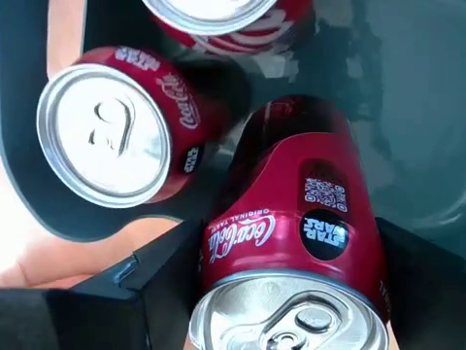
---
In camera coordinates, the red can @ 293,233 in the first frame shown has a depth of 0.08 meters.
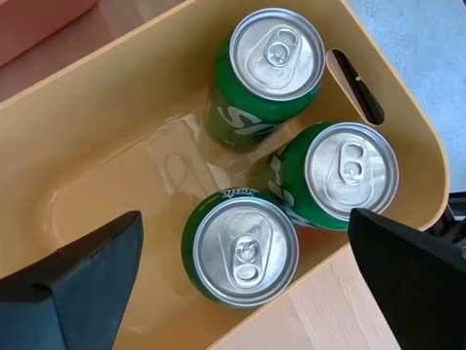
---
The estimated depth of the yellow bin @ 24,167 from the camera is 0.21 meters.
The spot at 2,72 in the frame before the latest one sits 0.12 meters from the camera.
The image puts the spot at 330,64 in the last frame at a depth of 0.23 meters.
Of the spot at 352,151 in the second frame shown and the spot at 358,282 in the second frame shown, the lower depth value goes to the spot at 352,151 in the second frame shown.
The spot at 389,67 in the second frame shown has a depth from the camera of 0.19 meters.
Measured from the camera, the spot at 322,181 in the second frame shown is 0.17 meters away.
